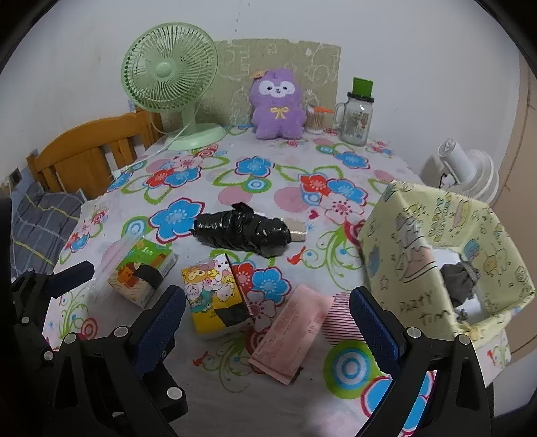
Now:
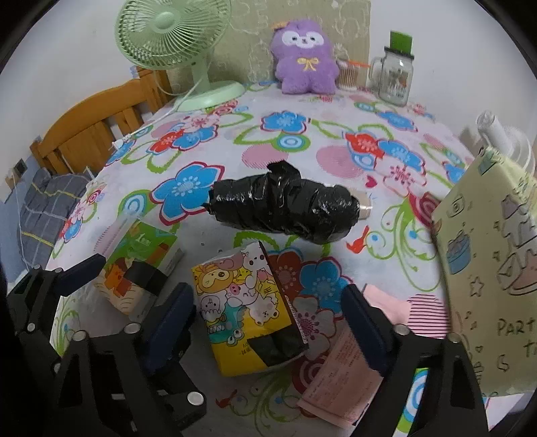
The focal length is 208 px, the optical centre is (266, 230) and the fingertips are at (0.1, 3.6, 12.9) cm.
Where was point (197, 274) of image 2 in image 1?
[185, 272]
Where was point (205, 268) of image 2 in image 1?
[190, 269]
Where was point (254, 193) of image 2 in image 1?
[223, 223]
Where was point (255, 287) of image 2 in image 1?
[221, 280]
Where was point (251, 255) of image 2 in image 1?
[219, 261]
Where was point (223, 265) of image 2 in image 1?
[201, 267]
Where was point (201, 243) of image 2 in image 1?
[187, 256]
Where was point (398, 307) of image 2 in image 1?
[323, 300]
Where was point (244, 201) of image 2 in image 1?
[216, 228]
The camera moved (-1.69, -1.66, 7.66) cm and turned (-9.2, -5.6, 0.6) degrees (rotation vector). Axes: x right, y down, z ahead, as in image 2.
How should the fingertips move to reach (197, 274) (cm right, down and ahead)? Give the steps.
In image 1: (185, 272)
Lens distortion: too large to triangulate
Depth by eye ≈ 12.3 cm
Right of the camera ≈ -4.3 cm
Down from the camera ≈ 2.7 cm
Offset = (right, down, depth) - fingertips = (-4.3, 2.7, 12.3) - (0.1, 3.6, 12.9) = (-4.4, -0.9, -0.6) cm
Between the fingers? maybe
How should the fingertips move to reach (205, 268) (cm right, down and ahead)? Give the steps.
In image 1: (190, 269)
Lens distortion: small
With the camera's turn undone = (190, 269) rotated by (9.2, 5.6, -0.6) degrees = (214, 235)
Parallax in y = 235 - 268 = -33 px
Pixels from centre = 235 - 230 = 5 px
Depth = (focal length · move down - pixels from centre · move ahead) / parallax = (208 · (-1.66) - 5 · 7.66) / (-33) = (-345.28 - 38.3) / (-33) = -383.58 / (-33) = 11.6 cm
Right of the camera ≈ -3.6 cm
Down from the camera ≈ 2.2 cm
Offset = (right, down, depth) - fingertips = (-3.6, 2.2, 11.6) - (0.1, 3.6, 12.9) = (-3.7, -1.4, -1.3) cm
Between the fingers? maybe
